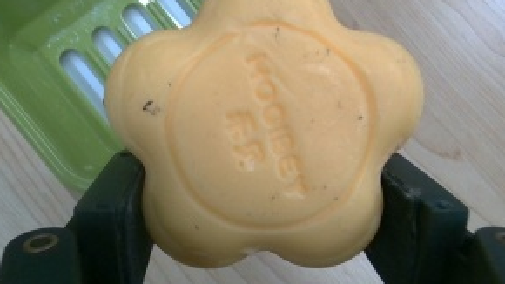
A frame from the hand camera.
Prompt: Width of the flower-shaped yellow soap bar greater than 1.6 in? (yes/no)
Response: yes

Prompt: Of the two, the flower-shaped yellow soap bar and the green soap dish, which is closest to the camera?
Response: flower-shaped yellow soap bar

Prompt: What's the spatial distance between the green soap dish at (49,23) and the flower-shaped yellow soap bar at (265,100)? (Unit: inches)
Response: 5.2

